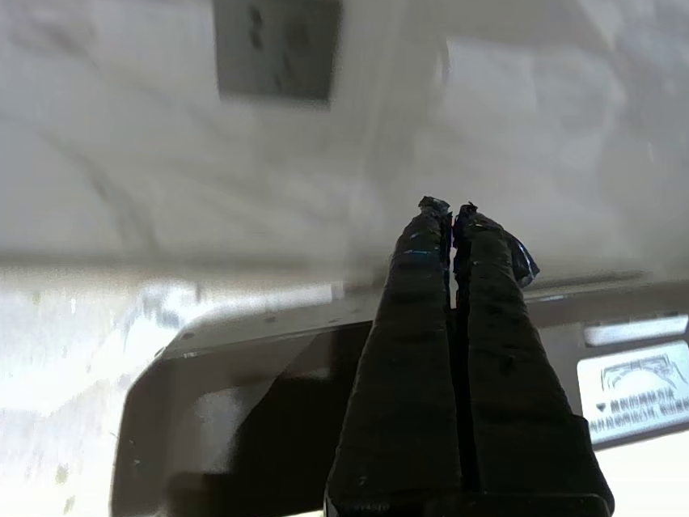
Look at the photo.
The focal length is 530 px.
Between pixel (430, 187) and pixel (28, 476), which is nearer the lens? pixel (28, 476)
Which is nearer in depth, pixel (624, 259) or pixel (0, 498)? pixel (0, 498)
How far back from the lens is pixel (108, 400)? 494 mm
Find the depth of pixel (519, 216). 599 mm
